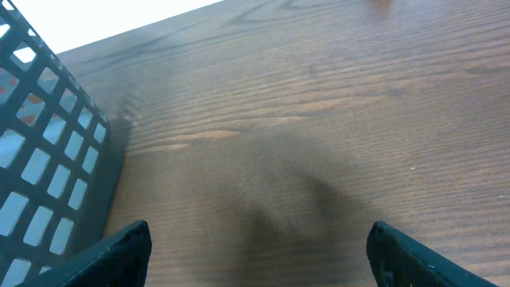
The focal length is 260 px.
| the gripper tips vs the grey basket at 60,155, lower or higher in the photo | Lower |
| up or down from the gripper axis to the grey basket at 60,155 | Down |
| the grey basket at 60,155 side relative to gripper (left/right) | Left |
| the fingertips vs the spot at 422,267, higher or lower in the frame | Higher |
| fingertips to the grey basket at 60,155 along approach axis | 111 millimeters |
